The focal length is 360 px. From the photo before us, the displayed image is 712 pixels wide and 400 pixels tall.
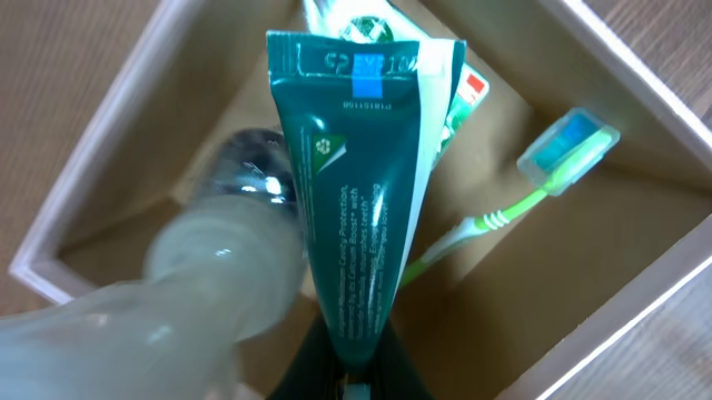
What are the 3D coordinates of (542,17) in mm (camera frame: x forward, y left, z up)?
(110, -57, 57)

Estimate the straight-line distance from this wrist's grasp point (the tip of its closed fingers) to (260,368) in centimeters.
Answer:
9.9

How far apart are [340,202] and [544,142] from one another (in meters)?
0.126

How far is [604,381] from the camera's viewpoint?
0.253 metres

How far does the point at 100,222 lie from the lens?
16.0 cm

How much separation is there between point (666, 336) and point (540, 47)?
233 mm

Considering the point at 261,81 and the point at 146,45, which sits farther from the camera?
the point at 261,81

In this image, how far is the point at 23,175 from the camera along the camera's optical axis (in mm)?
231

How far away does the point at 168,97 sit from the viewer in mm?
141

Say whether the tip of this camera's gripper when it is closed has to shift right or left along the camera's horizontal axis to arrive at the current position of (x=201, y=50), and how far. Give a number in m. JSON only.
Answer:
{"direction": "left", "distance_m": 0.059}

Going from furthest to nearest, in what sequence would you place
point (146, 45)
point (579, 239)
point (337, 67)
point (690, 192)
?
point (579, 239) > point (690, 192) > point (146, 45) > point (337, 67)

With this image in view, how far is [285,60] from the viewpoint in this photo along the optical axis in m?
0.069

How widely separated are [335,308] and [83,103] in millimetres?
230

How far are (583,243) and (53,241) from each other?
223 mm

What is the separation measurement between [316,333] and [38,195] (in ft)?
0.839

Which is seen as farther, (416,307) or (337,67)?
(416,307)

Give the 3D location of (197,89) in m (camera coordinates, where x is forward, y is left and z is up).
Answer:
(0.159, 0.071, 0.050)

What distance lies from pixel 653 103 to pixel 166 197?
236mm

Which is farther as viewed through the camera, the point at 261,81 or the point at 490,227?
the point at 261,81

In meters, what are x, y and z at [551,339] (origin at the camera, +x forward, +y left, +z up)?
(0.147, -0.079, -0.057)

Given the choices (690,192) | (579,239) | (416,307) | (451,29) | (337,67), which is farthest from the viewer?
(416,307)

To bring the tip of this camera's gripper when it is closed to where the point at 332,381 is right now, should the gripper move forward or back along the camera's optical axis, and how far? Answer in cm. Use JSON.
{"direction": "back", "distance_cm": 2.2}

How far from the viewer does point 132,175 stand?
159 mm

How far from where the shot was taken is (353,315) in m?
0.073

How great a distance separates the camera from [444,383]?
0.185 meters

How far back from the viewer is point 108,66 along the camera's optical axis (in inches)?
8.28

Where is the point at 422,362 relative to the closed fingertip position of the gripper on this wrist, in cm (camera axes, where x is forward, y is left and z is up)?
(12.2, -4.0, -6.4)
